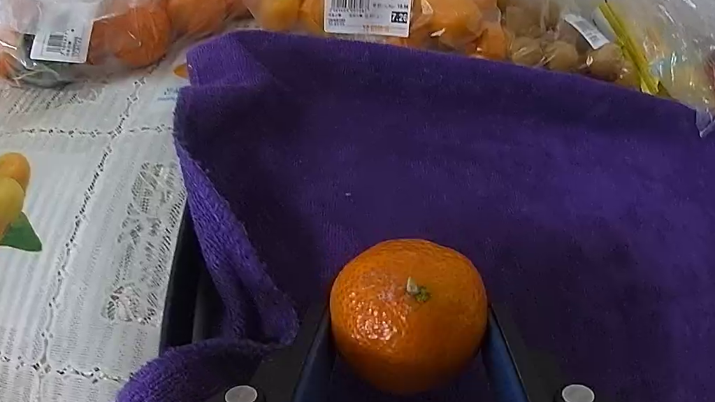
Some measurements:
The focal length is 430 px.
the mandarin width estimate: 4.1 cm
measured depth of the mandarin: 9.5 cm
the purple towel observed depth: 20.8 cm
